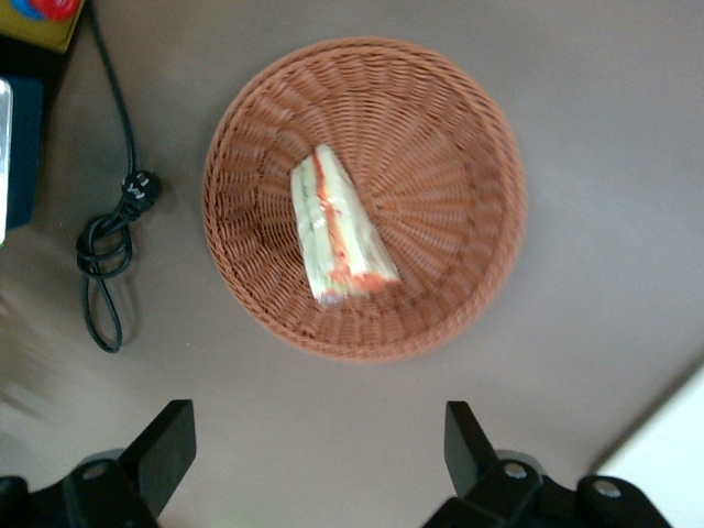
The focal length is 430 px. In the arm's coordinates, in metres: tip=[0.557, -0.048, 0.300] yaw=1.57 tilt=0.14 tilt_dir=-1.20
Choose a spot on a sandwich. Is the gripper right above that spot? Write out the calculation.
Sandwich: pixel (340, 232)
Going straight down, the gripper lands at: (369, 284)
Offset right in the image ~ -0.024 m
Offset up in the image ~ 0.041 m
Image right, in the arm's axes = (cos(yaw), sin(yaw)) = (cos(1.57), sin(1.57)) = (0.001, 1.000)
Image up, in the arm's axes = (-sin(yaw), cos(yaw)) = (-1.000, 0.001)
Move = offset right * image right + offset up * image up = -0.024 * (0.001, 1.000) + 0.041 * (-1.000, 0.001) = (-0.041, -0.024) m
Goal = tip + move = (0.557, -0.048) + (-0.041, -0.024) = (0.516, -0.072) m
Distance to move = sqrt((-0.041)**2 + (-0.024)**2) = 0.048 m
Lined up (within 0.02 m)? 0.048 >= 0.02, so no
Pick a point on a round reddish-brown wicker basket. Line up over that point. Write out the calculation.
Round reddish-brown wicker basket: pixel (474, 133)
Going straight down, the gripper lands at: (369, 284)
Offset right in the image ~ 0.087 m
Offset up in the image ~ 0.120 m
Image right, in the arm's axes = (cos(yaw), sin(yaw)) = (cos(1.57), sin(1.57)) = (0.001, 1.000)
Image up, in the arm's axes = (-sin(yaw), cos(yaw)) = (-1.000, 0.001)
Move = offset right * image right + offset up * image up = 0.087 * (0.001, 1.000) + 0.120 * (-1.000, 0.001) = (-0.120, 0.087) m
Goal = tip + move = (0.557, -0.048) + (-0.120, 0.087) = (0.437, 0.039) m
Distance to move = sqrt((-0.120)**2 + 0.087**2) = 0.148 m
Lined up before moving (within 0.02 m)? 0.148 >= 0.02, so no
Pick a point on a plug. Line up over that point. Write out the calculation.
Plug: pixel (141, 189)
Going straight down, the gripper lands at: (369, 284)
Offset right in the image ~ -0.243 m
Offset up in the image ~ 0.075 m
Image right, in the arm's axes = (cos(yaw), sin(yaw)) = (cos(1.57), sin(1.57)) = (0.001, 1.000)
Image up, in the arm's axes = (-sin(yaw), cos(yaw)) = (-1.000, 0.001)
Move = offset right * image right + offset up * image up = -0.243 * (0.001, 1.000) + 0.075 * (-1.000, 0.001) = (-0.075, -0.243) m
Goal = tip + move = (0.557, -0.048) + (-0.075, -0.243) = (0.482, -0.291) m
Distance to move = sqrt((-0.075)**2 + (-0.243)**2) = 0.254 m
Lined up before moving (within 0.02 m)? 0.254 >= 0.02, so no
